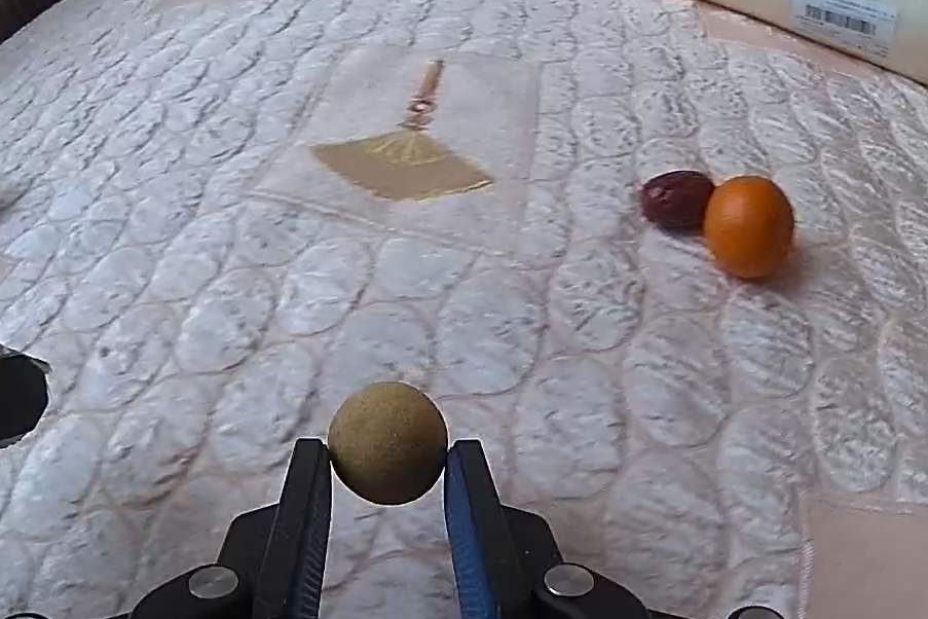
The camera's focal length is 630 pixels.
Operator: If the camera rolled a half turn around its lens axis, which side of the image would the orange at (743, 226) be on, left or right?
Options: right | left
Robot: left
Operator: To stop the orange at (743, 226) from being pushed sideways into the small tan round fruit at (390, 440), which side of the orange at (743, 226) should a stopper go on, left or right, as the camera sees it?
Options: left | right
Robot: left
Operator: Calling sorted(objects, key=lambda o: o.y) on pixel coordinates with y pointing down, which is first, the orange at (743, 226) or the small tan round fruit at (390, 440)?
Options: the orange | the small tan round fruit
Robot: the orange
